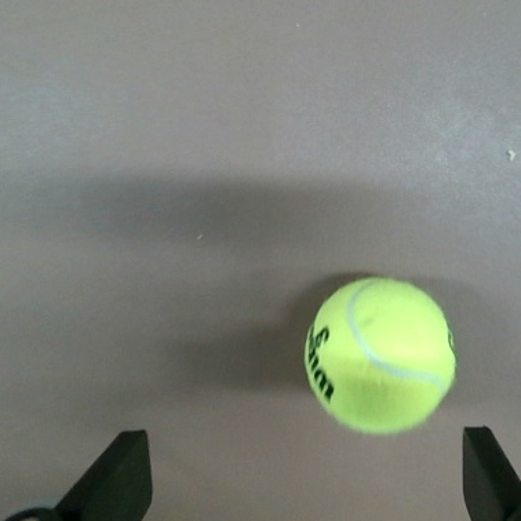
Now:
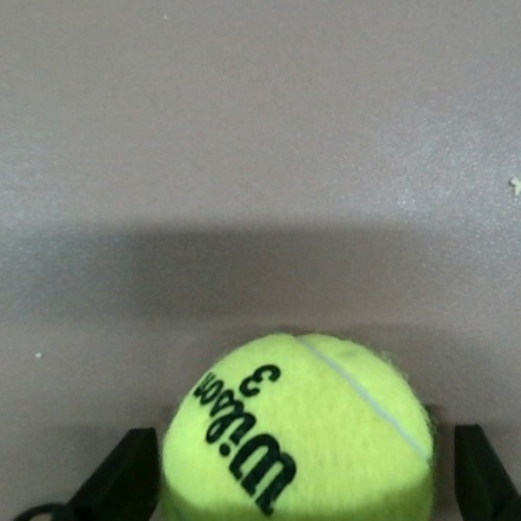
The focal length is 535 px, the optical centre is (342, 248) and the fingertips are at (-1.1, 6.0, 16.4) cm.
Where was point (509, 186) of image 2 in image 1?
[506, 155]
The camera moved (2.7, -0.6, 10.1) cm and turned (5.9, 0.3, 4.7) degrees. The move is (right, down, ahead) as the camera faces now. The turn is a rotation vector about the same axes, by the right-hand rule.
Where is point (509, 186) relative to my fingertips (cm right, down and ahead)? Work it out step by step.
Match in image 1: (506, 155)
Lens distortion: small, but the parallax is too slight for a reliable depth
Depth ~ 15.7 cm
Right of the camera = (x - centre x) * depth / focal length = (509 - 342) * 15.7 / 535 = 4.9 cm
Down from the camera = (y - centre y) * depth / focal length = (186 - 248) * 15.7 / 535 = -1.8 cm
Offset = (right, down, depth) - fingertips = (4.9, -1.8, 15.7) - (-1.1, 6.0, 16.4) = (6.0, -7.8, -0.7) cm
Would closing now pinch that exact spot? no
